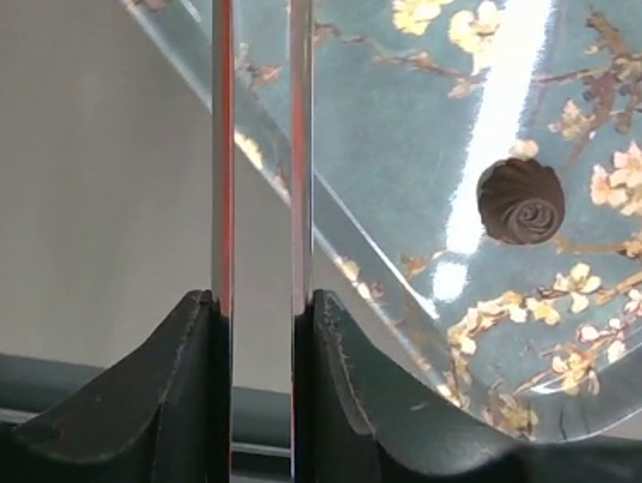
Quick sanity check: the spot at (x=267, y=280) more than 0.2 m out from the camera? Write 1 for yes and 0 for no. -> 1
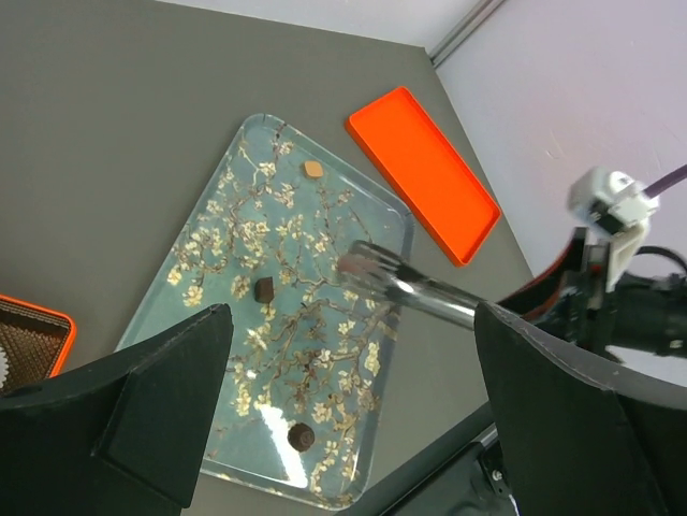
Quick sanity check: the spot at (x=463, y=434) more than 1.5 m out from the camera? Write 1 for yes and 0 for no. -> 0
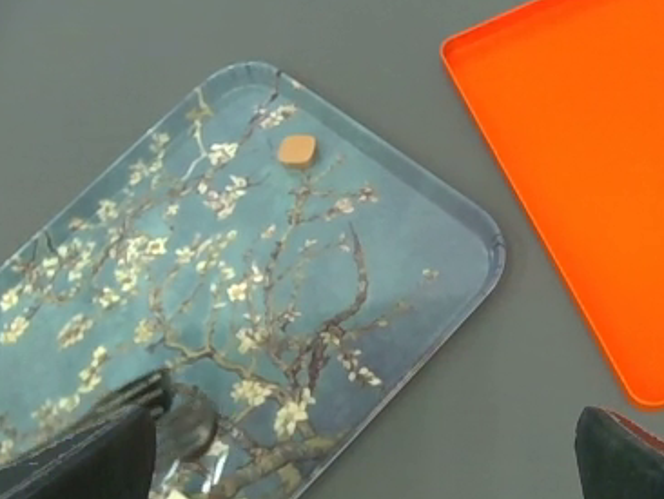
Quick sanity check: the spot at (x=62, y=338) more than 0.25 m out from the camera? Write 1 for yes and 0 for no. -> 1
